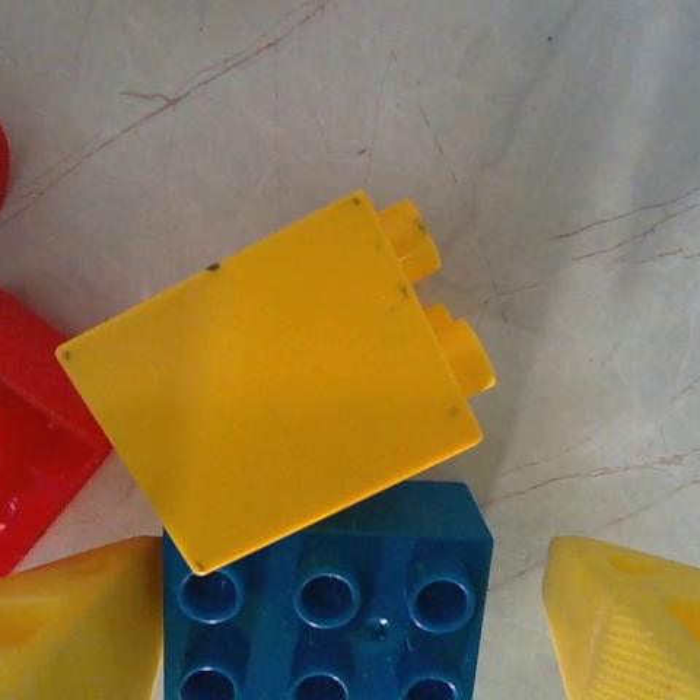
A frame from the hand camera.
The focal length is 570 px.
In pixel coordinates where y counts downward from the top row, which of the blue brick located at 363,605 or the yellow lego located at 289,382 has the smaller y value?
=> The yellow lego.
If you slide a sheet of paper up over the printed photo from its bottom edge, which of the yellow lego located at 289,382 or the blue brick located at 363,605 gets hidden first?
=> The blue brick.
